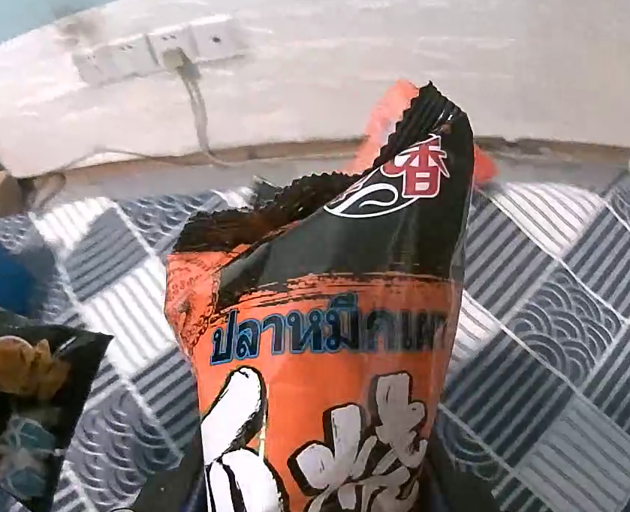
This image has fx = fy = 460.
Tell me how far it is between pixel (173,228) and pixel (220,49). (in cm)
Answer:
54.2
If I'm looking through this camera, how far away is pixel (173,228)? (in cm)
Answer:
35.4
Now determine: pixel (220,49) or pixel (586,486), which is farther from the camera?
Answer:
pixel (220,49)
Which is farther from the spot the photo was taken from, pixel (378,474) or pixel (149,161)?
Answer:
pixel (149,161)
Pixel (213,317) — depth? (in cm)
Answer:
9.1
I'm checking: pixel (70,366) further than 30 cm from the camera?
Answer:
nope
